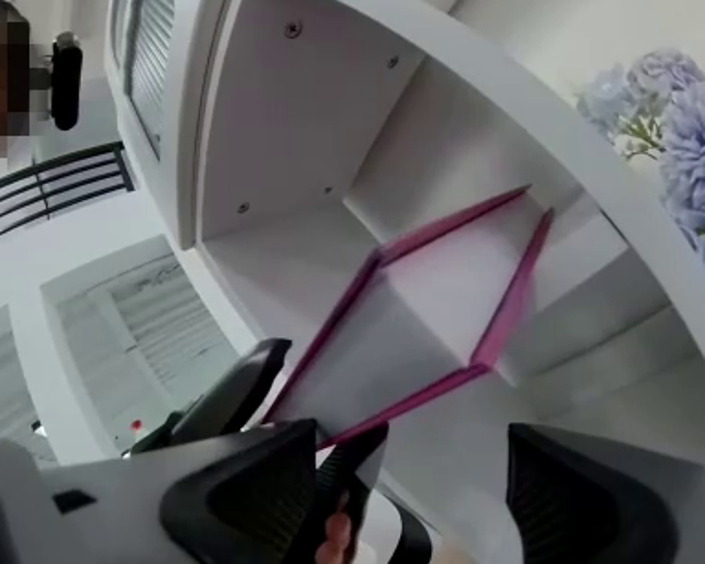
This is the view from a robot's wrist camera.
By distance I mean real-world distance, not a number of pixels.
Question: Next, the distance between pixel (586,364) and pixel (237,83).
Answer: 46 cm

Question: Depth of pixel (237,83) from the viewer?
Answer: 18 cm

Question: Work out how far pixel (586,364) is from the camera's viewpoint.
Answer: 26 cm

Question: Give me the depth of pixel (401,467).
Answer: 23 cm

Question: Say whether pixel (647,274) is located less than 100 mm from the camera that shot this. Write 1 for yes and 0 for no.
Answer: 0

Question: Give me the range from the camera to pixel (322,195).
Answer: 38 cm

